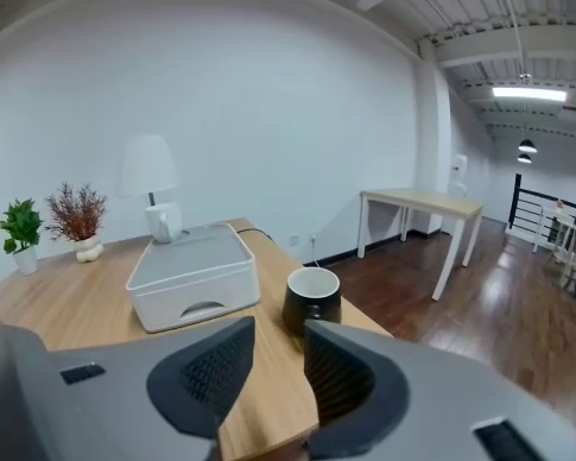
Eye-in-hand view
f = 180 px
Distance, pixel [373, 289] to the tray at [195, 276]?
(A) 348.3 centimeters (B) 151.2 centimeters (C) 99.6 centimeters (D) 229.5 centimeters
B
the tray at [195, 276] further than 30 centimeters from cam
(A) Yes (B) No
B
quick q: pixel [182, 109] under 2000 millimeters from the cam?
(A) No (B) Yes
B
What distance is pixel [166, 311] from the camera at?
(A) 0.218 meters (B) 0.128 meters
A
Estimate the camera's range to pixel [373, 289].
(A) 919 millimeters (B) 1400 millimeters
B
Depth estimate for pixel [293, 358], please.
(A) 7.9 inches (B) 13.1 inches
A
